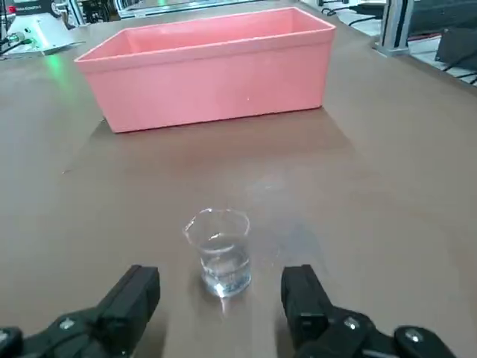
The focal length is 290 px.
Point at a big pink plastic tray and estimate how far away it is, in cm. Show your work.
Pixel: (241, 65)
Opposite edges: (89, 84), (330, 54)
Span in the image = √((330 − 89)² + (84 − 54)²) = 243 px
True span ≈ 30.2 cm
Depth = focal length × true span / span in the image = 290 × 30.2 / 243 = 36.0 cm
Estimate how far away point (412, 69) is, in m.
0.495
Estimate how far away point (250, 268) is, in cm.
20.3
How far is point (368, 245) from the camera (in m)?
0.210
